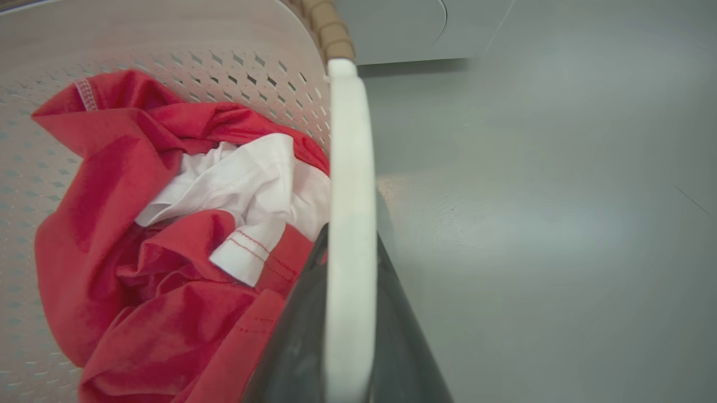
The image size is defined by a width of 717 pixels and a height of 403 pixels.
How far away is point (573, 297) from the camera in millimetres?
273

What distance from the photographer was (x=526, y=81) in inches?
11.64

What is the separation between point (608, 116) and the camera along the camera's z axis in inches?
10.85

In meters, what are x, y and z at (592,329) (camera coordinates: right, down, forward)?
(0.230, 0.106, 0.266)

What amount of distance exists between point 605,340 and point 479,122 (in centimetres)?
25.4

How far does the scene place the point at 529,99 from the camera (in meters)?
0.294

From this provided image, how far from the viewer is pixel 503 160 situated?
0.978 ft

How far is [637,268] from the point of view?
262 millimetres

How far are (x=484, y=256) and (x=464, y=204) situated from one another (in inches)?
2.32

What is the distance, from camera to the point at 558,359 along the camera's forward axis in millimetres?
270

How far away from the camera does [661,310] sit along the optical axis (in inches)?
9.99

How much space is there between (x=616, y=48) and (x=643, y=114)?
74 mm

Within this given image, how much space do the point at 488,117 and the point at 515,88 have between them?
41mm

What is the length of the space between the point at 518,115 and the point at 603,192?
116mm

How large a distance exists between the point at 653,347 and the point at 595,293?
0.071 m

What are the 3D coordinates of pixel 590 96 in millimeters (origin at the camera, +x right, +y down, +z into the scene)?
(241, -130, 280)

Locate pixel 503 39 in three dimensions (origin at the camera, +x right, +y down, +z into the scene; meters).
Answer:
(0.160, -0.202, 0.301)

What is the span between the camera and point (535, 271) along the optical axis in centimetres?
28.4
